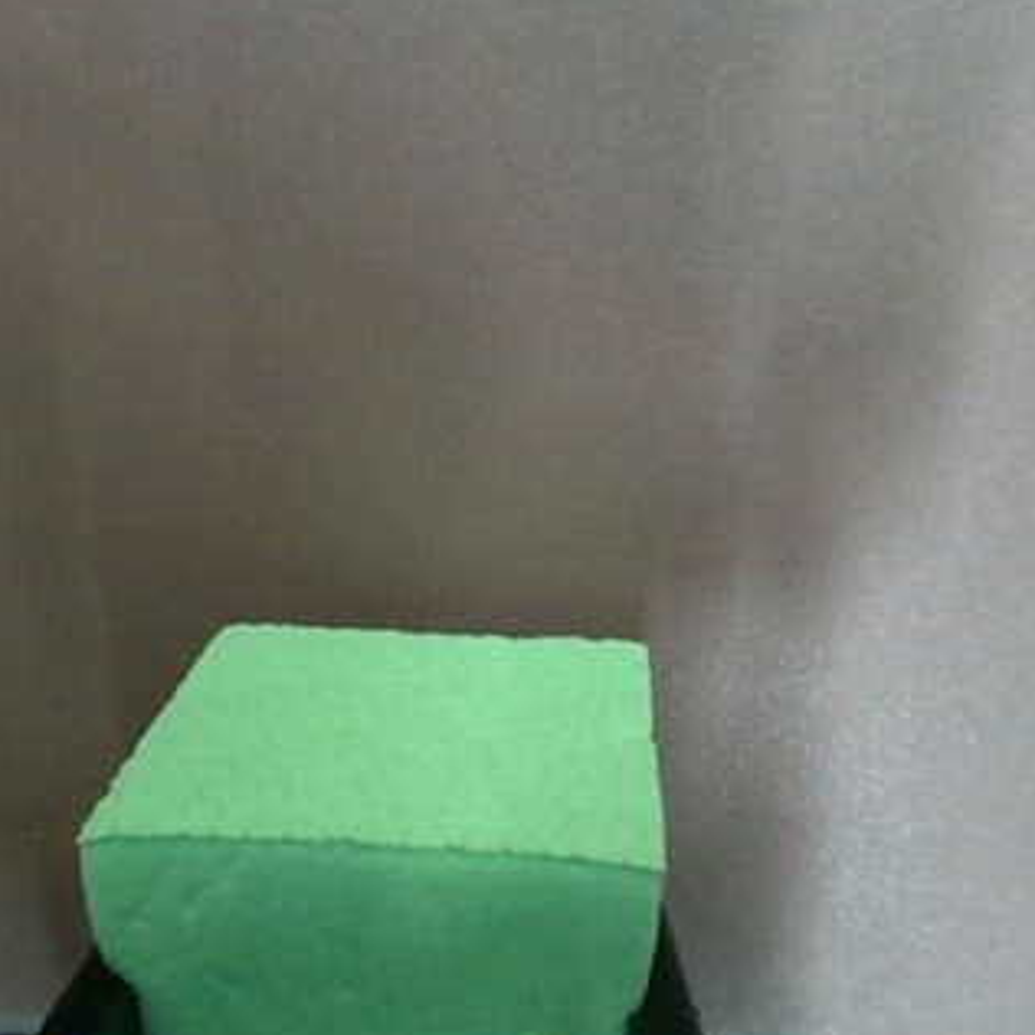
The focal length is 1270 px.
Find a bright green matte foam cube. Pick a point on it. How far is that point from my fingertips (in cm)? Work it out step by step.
Where the fingertips would meet: pixel (395, 1001), depth ≈ 16.4 cm
Bright green matte foam cube: pixel (375, 853), depth ≈ 12.5 cm
Forward = object depth - fingertip depth = 12.5 - 16.4 = -3.9 cm
Right of the fingertips ≈ 0.0 cm
Down from the fingertips ≈ -3.0 cm
Distance = √(forward² + right² + down²) = √((-3.9)² + 0.0² + (-3.0)²) = 4.9 cm
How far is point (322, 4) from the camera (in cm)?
16.9
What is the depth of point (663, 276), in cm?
17.3
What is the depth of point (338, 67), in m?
0.17
